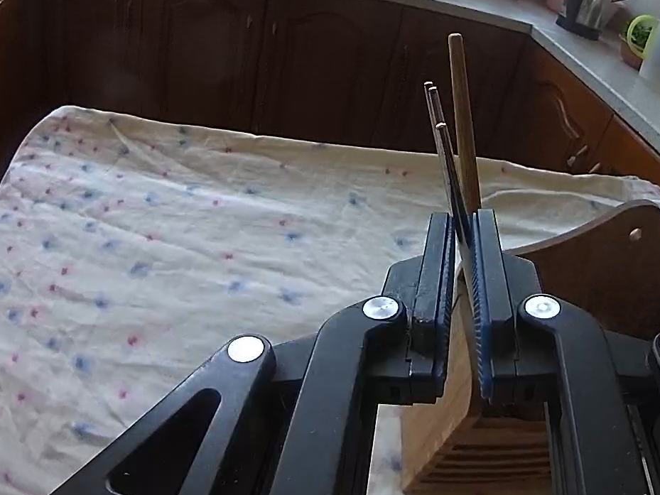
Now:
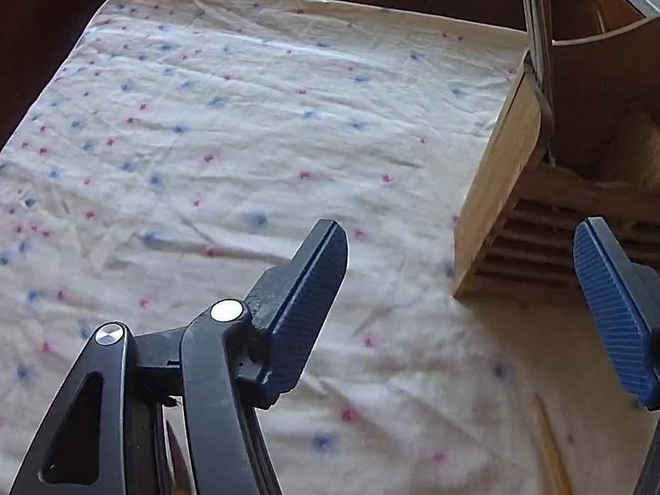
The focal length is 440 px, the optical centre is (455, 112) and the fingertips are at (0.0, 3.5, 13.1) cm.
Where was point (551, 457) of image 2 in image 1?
out of view
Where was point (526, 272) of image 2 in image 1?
[480, 477]
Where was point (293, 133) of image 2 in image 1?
[219, 310]
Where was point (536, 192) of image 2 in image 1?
[476, 440]
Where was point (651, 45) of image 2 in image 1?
[619, 241]
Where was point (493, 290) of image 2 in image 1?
[444, 487]
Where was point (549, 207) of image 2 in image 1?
[492, 444]
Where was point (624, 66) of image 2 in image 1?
[585, 270]
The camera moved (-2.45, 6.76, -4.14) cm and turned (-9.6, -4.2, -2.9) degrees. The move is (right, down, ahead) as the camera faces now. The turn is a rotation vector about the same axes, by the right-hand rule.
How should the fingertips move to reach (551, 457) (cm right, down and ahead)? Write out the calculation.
Match in image 1: out of view, so can't triangulate
Depth ≈ 17.8 cm
Right of the camera ≈ 5.2 cm
Down from the camera ≈ 18.5 cm
From the fingertips = (right, down, depth) - fingertips = (5.2, 18.5, 17.8) - (0.0, 3.5, 13.1) = (5.2, 15.0, 4.7) cm
Between the fingers? no
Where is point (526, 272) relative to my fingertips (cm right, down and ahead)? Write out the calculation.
Match in image 1: (480, 477)
Lens distortion: too large to triangulate
Depth ≈ 23.7 cm
Right of the camera ≈ 4.0 cm
Down from the camera ≈ 9.1 cm
From the fingertips = (right, down, depth) - fingertips = (4.0, 9.1, 23.7) - (0.0, 3.5, 13.1) = (4.0, 5.6, 10.6) cm
Between the fingers? no
